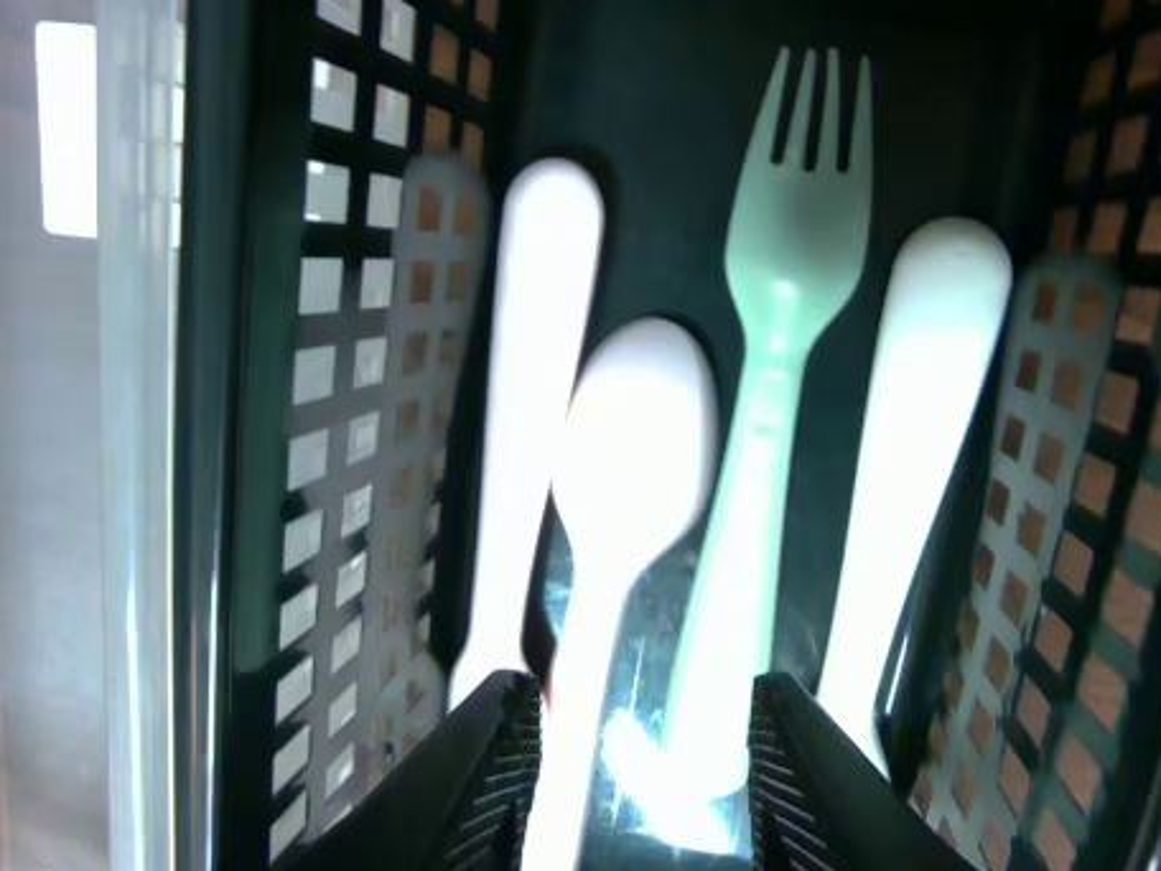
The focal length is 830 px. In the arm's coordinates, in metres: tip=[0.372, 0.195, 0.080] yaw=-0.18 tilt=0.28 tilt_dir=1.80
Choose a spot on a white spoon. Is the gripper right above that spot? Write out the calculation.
White spoon: at (637, 441)
Spot straight below the gripper: (684, 539)
Offset right in the image ≈ -0.010 m
Offset up in the image ≈ 0.021 m
Image right, in the arm's axes = (cos(yaw), sin(yaw)) = (cos(-0.18), sin(-0.18)) = (0.984, -0.179)
Image up, in the arm's axes = (-sin(yaw), cos(yaw)) = (0.179, 0.984)
Move = offset right · image right + offset up · image up = -0.010 · (0.984, -0.179) + 0.021 · (0.179, 0.984) = (-0.006, 0.022) m
Target = tip + move = (0.372, 0.195) + (-0.006, 0.022) = (0.366, 0.217) m
Distance to move = √((-0.006)² + 0.022²) = 0.023 m
Lined up (within 0.02 m)? 0.023 ≥ 0.02, so no
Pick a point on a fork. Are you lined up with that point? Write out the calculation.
Fork: at (795, 235)
Spot straight below the gripper: (684, 539)
Offset right in the image ≈ 0.021 m
Offset up in the image ≈ 0.062 m
Image right, in the arm's axes = (cos(yaw), sin(yaw)) = (cos(-0.18), sin(-0.18)) = (0.984, -0.179)
Image up, in the arm's axes = (-sin(yaw), cos(yaw)) = (0.179, 0.984)
Move = offset right · image right + offset up · image up = 0.021 · (0.984, -0.179) + 0.062 · (0.179, 0.984) = (0.032, 0.057) m
Target = tip + move = (0.372, 0.195) + (0.032, 0.057) = (0.404, 0.252) m
Distance to move = √(0.032² + 0.057²) = 0.065 m
Lined up (within 0.02 m)? 0.065 ≥ 0.02, so no
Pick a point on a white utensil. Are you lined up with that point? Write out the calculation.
White utensil: at (553, 199)
Spot straight below the gripper: (684, 539)
Offset right in the image ≈ -0.026 m
Offset up in the image ≈ 0.069 m
Image right, in the arm's axes = (cos(yaw), sin(yaw)) = (cos(-0.18), sin(-0.18)) = (0.984, -0.179)
Image up, in the arm's axes = (-sin(yaw), cos(yaw)) = (0.179, 0.984)
Move = offset right · image right + offset up · image up = -0.026 · (0.984, -0.179) + 0.069 · (0.179, 0.984) = (-0.013, 0.073) m
Target = tip + move = (0.372, 0.195) + (-0.013, 0.073) = (0.359, 0.268) m
Distance to move = √((-0.013)² + 0.073²) = 0.074 m
Lined up (within 0.02 m)? 0.074 ≥ 0.02, so no
